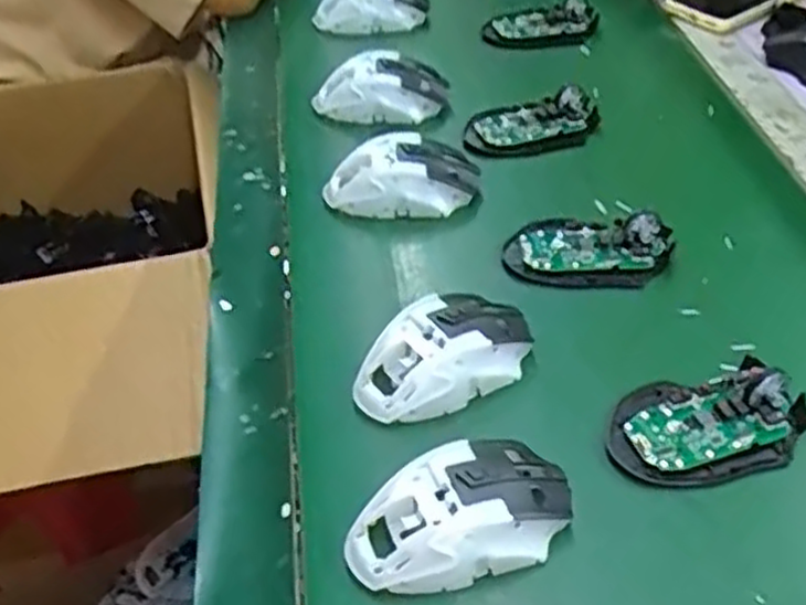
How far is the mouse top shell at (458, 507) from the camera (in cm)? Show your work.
Edges: (343, 553), (568, 481)
Real span: about 12.0 cm
Span in the image = sqrt((568 - 343)^2 + (553 - 481)^2) = 236 px
Focal length: about 830 px
Distance from the camera = focal length * real span / span in the image = 830 * 12.0 / 236 = 42.2 cm
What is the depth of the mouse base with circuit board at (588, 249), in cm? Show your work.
Edges: (502, 249), (673, 249)
Real span: about 12.0 cm
Span in the image = 673 - 502 = 171 px
Distance from the camera = focal length * real span / span in the image = 830 * 12.0 / 171 = 58.2 cm
